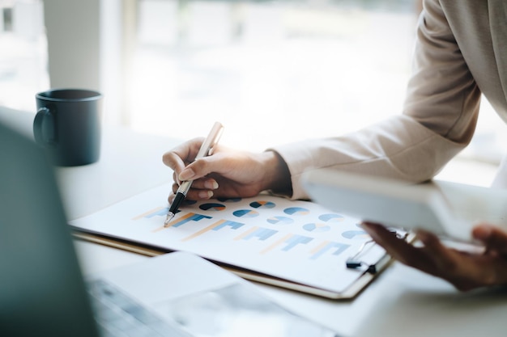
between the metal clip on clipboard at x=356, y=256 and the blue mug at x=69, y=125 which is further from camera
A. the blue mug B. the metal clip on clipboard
A.
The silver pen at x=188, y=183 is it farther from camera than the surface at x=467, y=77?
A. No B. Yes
A.
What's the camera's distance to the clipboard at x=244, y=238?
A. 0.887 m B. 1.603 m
A.
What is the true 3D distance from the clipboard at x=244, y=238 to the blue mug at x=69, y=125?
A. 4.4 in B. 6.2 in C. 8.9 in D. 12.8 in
D.
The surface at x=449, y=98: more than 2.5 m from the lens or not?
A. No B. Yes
A.
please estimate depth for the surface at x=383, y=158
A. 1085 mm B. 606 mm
A.
